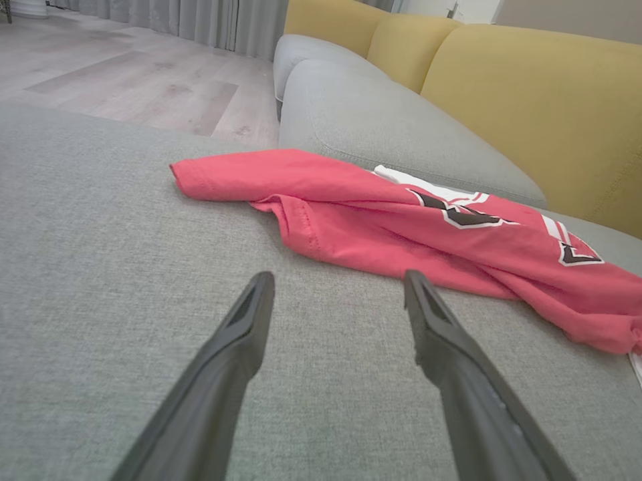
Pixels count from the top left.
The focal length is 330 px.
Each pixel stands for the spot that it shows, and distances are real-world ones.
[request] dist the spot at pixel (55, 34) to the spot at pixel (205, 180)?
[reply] Somewhere around 2758 mm.
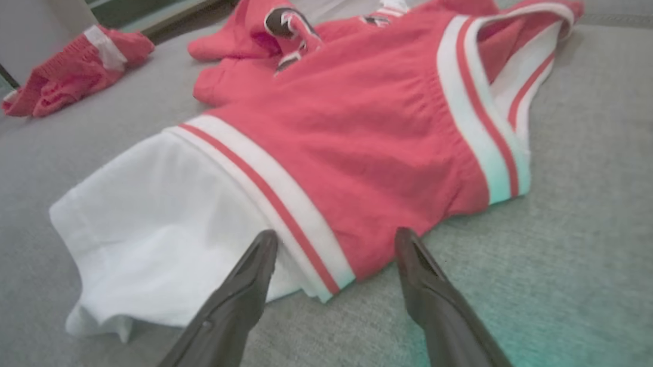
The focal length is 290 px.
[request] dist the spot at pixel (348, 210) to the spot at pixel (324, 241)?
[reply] Somewhere around 15 mm.
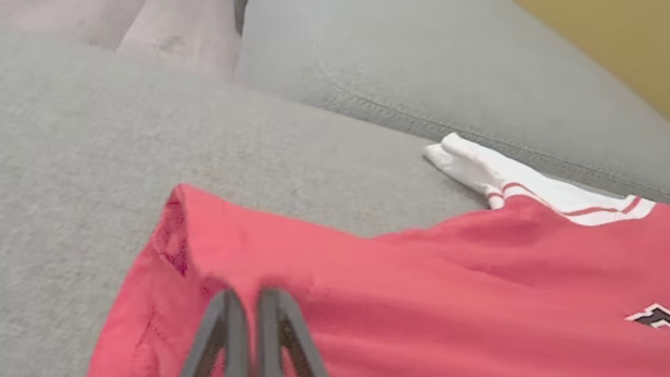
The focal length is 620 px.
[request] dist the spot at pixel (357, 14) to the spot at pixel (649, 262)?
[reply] Somewhere around 537 mm.
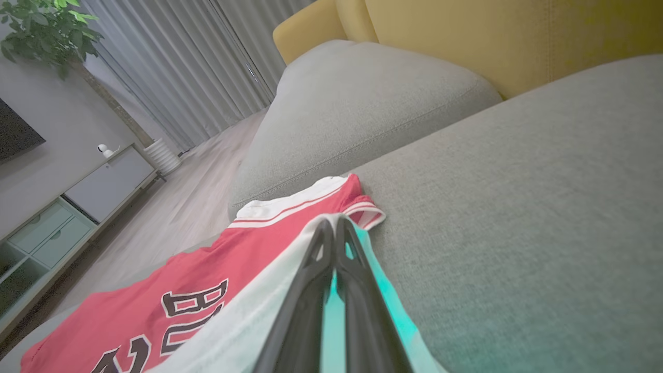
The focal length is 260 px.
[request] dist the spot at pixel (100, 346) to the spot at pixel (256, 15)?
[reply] Somewhere around 3524 mm.
